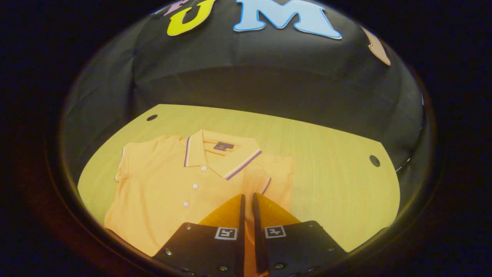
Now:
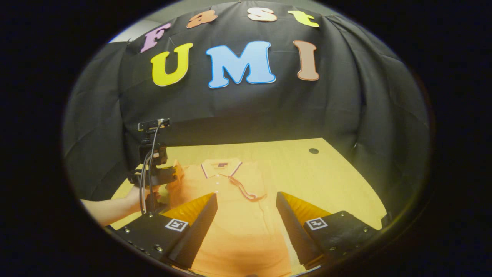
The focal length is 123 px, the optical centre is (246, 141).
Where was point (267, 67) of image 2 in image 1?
[326, 22]
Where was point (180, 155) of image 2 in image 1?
[174, 117]
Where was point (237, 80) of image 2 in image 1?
[279, 25]
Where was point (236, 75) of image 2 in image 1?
[278, 20]
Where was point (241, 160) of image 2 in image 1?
[261, 146]
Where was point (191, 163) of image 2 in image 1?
[177, 133]
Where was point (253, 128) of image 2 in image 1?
[297, 97]
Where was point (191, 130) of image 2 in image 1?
[199, 87]
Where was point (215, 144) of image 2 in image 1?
[229, 111]
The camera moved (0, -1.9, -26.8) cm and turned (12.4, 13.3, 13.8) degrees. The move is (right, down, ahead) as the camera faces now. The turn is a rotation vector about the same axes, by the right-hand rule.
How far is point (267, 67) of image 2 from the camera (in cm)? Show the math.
Match in image 1: (326, 22)
Lens distortion: too large to triangulate
Depth by eye ≈ 51.0 cm
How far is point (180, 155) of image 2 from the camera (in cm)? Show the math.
Match in image 1: (174, 117)
Lens distortion: too large to triangulate
Depth by eye ≈ 59.0 cm
